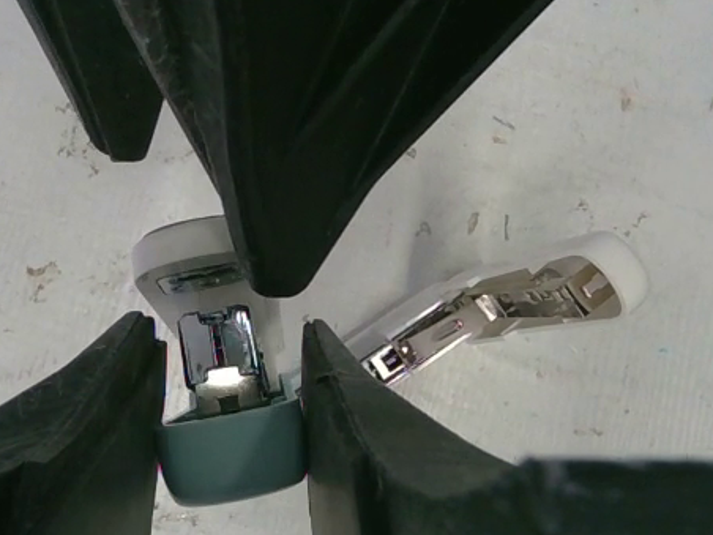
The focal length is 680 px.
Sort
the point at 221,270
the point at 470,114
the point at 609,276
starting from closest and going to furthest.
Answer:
1. the point at 221,270
2. the point at 609,276
3. the point at 470,114

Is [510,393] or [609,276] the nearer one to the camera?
[609,276]

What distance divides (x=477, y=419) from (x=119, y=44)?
0.254 meters

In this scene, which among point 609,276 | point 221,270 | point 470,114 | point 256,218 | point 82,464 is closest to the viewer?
point 82,464

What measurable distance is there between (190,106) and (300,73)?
0.68 inches

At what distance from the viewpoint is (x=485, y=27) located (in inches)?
4.34

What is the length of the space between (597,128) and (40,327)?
287 mm

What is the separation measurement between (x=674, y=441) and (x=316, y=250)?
290 millimetres

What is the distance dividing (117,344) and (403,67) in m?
0.068

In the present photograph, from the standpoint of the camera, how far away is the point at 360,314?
33.2 cm

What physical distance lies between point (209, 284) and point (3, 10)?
25.5 centimetres

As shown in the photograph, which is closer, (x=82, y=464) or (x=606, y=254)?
(x=82, y=464)

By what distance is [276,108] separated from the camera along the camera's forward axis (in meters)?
0.101

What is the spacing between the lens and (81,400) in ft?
0.294

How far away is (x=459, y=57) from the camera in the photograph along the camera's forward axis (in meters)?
0.113

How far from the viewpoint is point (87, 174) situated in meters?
0.313

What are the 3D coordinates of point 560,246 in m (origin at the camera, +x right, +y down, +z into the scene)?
(0.069, -0.007, 0.249)

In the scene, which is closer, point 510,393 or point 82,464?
point 82,464

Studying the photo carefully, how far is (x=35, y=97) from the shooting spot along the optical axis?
309 millimetres

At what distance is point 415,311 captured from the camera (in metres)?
0.313

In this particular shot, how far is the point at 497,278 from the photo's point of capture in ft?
0.912

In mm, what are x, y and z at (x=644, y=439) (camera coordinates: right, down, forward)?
(136, 83, 353)

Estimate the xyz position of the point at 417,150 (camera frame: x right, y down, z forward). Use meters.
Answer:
(0.028, -0.057, 0.338)
